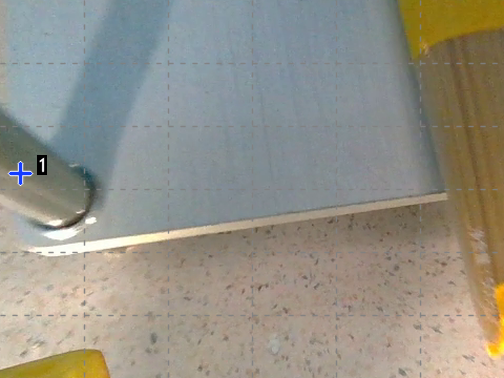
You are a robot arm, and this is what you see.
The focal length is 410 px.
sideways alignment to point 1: Left 8.7 cm.
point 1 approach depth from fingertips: 4.6 cm.
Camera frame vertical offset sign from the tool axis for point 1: Up.
